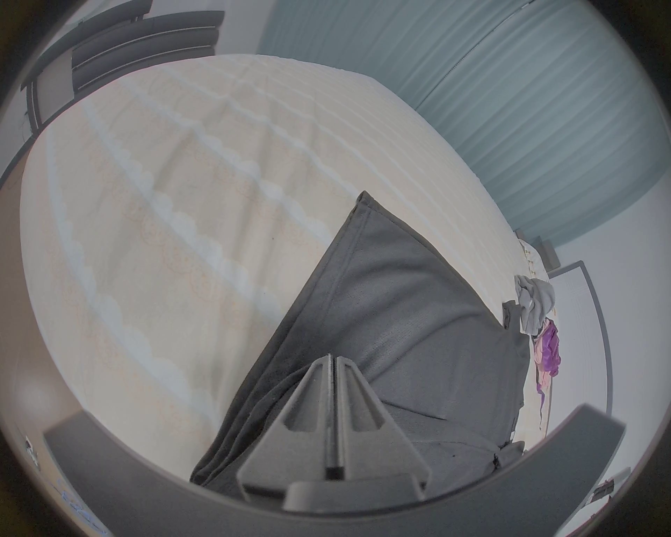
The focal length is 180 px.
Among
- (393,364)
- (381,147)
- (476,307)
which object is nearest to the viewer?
(393,364)

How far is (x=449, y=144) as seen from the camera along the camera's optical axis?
82.4cm

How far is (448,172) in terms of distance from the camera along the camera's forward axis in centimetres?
46.7

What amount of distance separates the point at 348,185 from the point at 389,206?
0.06m

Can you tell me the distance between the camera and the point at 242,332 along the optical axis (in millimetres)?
103

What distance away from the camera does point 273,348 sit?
108mm

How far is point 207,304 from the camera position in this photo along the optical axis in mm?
99

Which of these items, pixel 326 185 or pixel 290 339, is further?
pixel 326 185

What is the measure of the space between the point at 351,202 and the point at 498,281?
1.437 feet

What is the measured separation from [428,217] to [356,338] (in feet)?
0.76

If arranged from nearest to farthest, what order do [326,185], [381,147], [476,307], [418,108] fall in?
[326,185], [476,307], [381,147], [418,108]

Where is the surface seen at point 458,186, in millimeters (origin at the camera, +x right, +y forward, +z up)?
(384, 466, 256)

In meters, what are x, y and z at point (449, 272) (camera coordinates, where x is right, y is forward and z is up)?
(0.158, 0.225, -0.005)

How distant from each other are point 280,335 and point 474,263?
14.48 inches

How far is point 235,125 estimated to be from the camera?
0.511 ft

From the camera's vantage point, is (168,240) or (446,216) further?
(446,216)

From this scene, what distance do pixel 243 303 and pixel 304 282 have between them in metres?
0.05

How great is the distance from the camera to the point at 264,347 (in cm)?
10.7

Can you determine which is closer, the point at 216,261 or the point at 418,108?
the point at 216,261

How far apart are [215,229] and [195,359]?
0.286 ft

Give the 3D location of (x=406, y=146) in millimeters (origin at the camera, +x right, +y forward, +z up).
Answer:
(171, 365, 289)

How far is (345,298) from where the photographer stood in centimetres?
14.0

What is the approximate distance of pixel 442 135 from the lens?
1.04m
